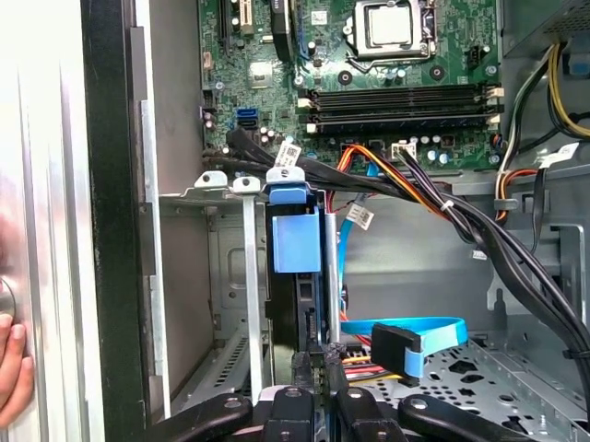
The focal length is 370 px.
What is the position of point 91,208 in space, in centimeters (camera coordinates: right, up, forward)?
(-8.5, 0.7, 15.2)

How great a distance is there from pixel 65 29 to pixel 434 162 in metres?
0.349

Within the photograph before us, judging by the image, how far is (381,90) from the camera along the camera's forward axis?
293 mm

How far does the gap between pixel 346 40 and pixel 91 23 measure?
0.675 ft

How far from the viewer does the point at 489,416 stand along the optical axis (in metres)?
0.202

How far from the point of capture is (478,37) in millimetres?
293

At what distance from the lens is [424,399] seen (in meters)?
0.109

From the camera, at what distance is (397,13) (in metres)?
0.292

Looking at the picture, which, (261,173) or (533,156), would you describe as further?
(533,156)

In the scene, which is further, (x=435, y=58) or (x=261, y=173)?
(x=435, y=58)

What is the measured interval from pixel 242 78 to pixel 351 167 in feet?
0.383

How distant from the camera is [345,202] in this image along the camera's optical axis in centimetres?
27.2

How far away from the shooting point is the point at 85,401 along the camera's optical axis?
0.341m

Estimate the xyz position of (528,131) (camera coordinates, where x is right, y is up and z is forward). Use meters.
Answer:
(0.194, 0.078, 0.300)

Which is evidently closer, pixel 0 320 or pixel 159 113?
pixel 159 113

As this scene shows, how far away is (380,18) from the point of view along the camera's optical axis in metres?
0.293

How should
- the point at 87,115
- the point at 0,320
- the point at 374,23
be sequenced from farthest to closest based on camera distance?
1. the point at 0,320
2. the point at 374,23
3. the point at 87,115

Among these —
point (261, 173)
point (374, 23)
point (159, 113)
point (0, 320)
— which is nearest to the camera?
point (159, 113)

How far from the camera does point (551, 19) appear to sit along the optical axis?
0.246 m

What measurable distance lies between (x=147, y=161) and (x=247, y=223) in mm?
51

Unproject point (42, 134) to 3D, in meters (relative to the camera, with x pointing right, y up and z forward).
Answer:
(-0.233, 0.084, 0.333)

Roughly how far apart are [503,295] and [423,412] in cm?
19.1

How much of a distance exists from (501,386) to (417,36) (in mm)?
266
